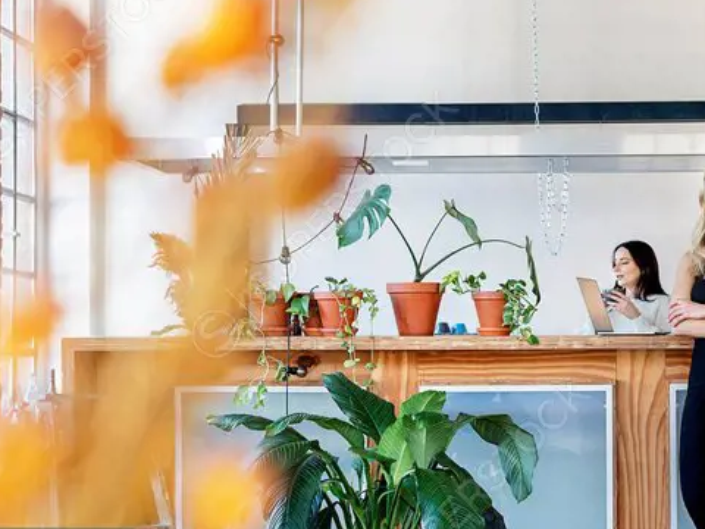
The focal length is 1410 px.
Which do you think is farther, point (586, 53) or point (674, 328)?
point (586, 53)

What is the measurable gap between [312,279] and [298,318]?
2.40 meters

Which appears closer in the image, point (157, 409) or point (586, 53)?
point (157, 409)

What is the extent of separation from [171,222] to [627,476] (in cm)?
321

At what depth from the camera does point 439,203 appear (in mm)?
6818

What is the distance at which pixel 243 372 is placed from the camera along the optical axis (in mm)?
4520

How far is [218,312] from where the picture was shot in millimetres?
4525

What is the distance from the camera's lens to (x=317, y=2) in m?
7.13

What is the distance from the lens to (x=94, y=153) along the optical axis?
266 inches

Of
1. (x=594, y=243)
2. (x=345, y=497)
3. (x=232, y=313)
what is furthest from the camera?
(x=594, y=243)

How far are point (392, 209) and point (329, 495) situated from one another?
2735 millimetres

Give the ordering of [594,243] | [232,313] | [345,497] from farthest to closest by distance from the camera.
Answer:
1. [594,243]
2. [232,313]
3. [345,497]

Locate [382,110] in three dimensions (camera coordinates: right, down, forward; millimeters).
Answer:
(148, -749, 6885)

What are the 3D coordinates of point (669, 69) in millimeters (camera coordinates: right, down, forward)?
(1539, -948, 6773)

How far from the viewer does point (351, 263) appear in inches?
271

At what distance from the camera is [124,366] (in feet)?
15.2

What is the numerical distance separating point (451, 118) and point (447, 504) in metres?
3.56

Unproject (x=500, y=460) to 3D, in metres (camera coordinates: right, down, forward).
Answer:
(0.43, 0.58, 4.12)

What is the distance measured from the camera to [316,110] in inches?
271

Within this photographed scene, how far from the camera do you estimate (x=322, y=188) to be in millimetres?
3485

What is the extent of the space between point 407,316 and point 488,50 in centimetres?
268

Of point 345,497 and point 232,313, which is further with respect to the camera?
point 232,313

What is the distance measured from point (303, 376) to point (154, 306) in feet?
8.78
